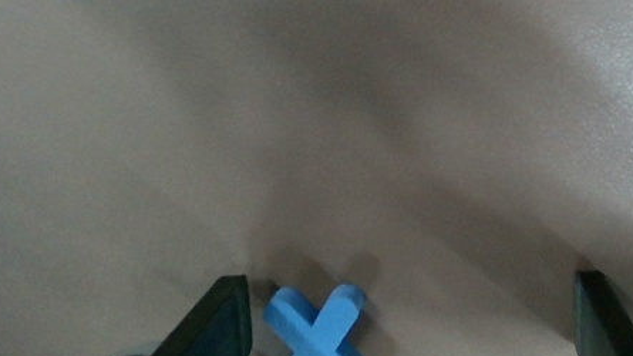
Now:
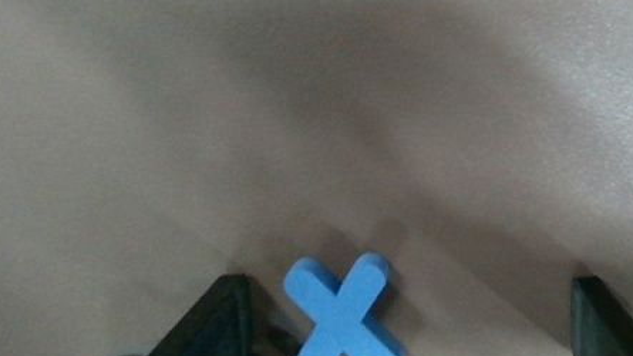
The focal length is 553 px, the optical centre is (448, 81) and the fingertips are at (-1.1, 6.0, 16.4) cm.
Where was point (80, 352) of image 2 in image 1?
[82, 354]
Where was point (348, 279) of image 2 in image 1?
[324, 311]
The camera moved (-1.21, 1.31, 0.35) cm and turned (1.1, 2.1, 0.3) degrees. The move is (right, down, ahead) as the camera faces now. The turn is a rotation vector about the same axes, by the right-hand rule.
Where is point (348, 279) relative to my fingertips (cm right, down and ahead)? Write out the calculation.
Match in image 1: (324, 311)
Lens distortion: small
Corrected for the turn = (324, 311) rotated by (-1.1, -2.1, -0.3) degrees = (303, 326)
Disparity in y = 326 - 279 = 47 px
Pixels from centre = 326 - 81 = 245 px
Depth = (focal length * move down - pixels from centre * move ahead) / disparity = (553 * 1.31 - 245 * 0.35) / 47 = (724.43 - 85.75) / 47 = 638.68 / 47 = 13.6 cm
Right of the camera = (x - centre x) * depth / focal length = (348 - 448) * 13.6 / 553 = -2.5 cm
Down from the camera = (y - centre y) * depth / focal length = (279 - 81) * 13.6 / 553 = 4.9 cm
From the fingertips = (right, down, depth) - fingertips = (-2.5, 4.9, 13.6) - (-1.1, 6.0, 16.4) = (-1.4, -1.1, -2.8) cm
If I closed now, would that point be between the fingertips? maybe
